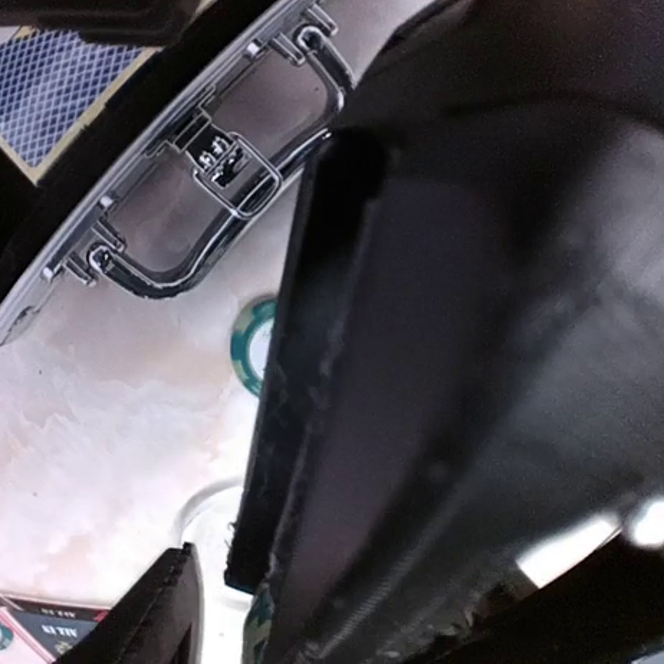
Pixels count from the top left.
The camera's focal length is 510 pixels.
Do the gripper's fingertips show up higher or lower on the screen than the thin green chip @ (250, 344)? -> The gripper's fingertips are lower in the photo.
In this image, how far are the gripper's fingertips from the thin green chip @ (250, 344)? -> Distance is 10.1 cm.
